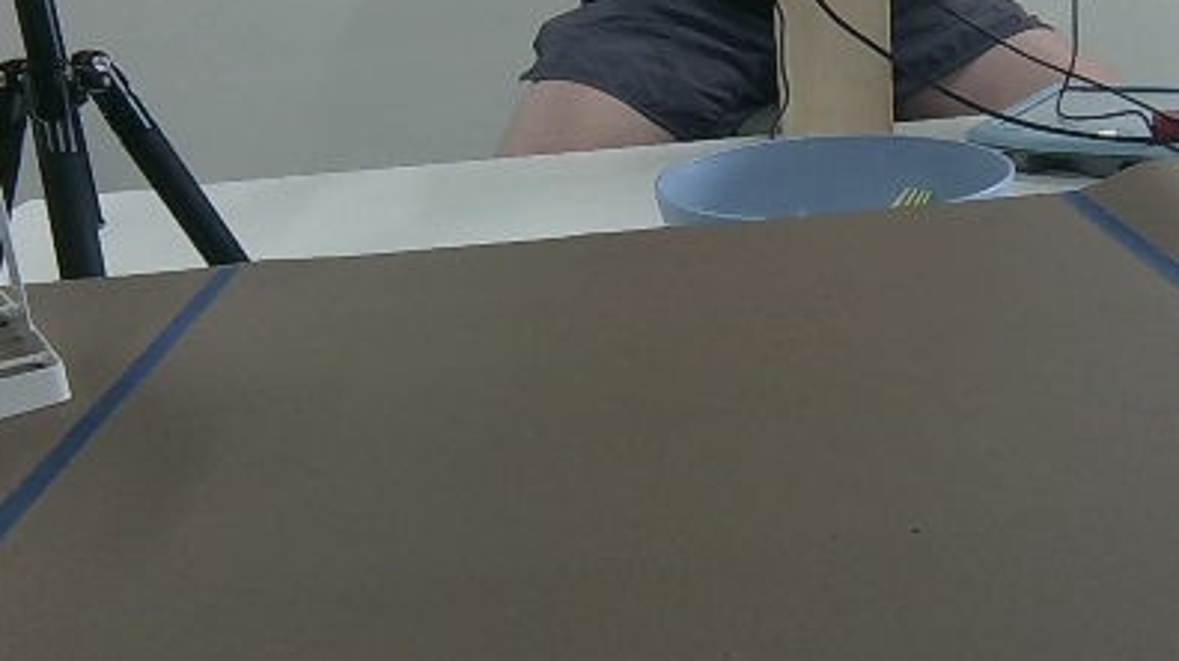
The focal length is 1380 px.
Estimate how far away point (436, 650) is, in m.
0.326
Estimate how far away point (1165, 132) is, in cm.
104.7
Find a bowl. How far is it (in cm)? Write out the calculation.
Position in the image: (775, 177)
Edges: (655, 189), (1011, 158)
Apparent span = √((1011 - 655)² + (189 - 158)²) = 357 px
Actual span ≈ 19.7 cm
Distance = focal length · actual span / apparent span = 1380 · 19.7 / 357 = 76.2 cm
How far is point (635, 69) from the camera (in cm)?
143.0
